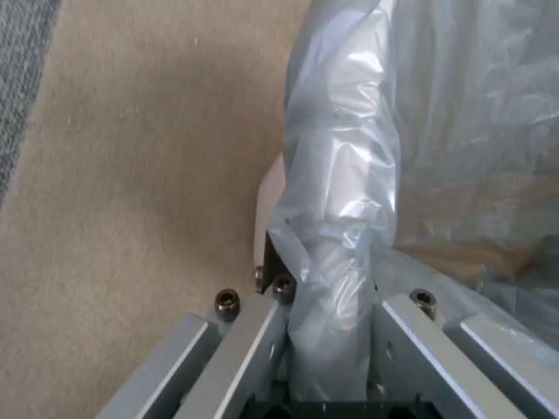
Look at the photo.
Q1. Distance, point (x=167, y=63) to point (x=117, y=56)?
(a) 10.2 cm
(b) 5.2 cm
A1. b

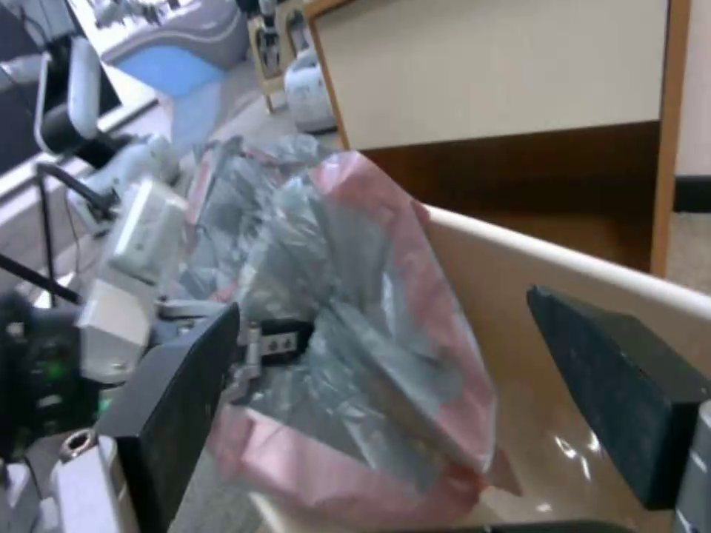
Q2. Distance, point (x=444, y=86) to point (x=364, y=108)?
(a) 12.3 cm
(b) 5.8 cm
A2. a

